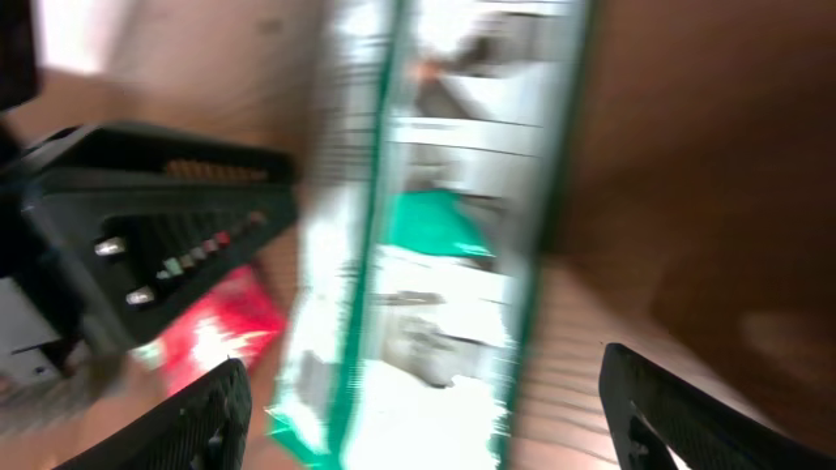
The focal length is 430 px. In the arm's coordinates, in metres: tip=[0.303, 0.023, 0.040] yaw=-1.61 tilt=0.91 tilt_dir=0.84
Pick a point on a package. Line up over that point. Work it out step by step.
Package: at (433, 235)
Spot straight below the gripper: (528, 359)
Gap right in the picture ~ -0.028 m
Gap up in the picture ~ 0.039 m
Picture right, in the arm's axes = (cos(yaw), sin(yaw)) = (cos(-1.61), sin(-1.61)) = (-0.039, -0.999)
Picture up, in the arm's axes = (-sin(yaw), cos(yaw)) = (0.999, -0.039)
Move = gap right * picture right + gap up * picture up = -0.028 * (-0.039, -0.999) + 0.039 * (0.999, -0.039) = (0.040, 0.026) m
New position = tip + move = (0.303, 0.023) + (0.040, 0.026) = (0.343, 0.049) m
Length of the move = sqrt(0.040**2 + 0.026**2) = 0.048 m
Lined up already (within 0.02 m)? 0.048 >= 0.02, so no
